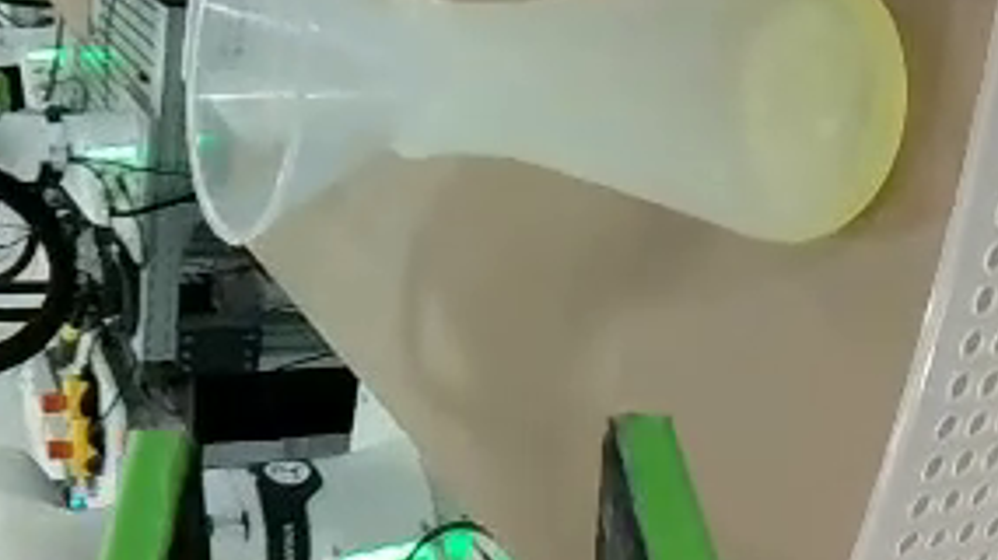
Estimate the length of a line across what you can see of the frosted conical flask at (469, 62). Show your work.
Physical size ≈ 23.1 cm
Edge pixels: (187, 62), (901, 62)
Size in the image = 901 - 187 = 714 px
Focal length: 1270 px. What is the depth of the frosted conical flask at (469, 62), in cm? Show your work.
Depth = focal length · physical size / size in the image = 1270 · 23.1 / 714 = 41.1 cm
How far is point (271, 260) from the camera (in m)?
0.99
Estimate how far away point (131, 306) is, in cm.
209.8
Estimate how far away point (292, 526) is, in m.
0.96
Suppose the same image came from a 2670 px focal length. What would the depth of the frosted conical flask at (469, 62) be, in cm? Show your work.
Depth = focal length · physical size / size in the image = 2670 · 23.1 / 714 = 86.4 cm
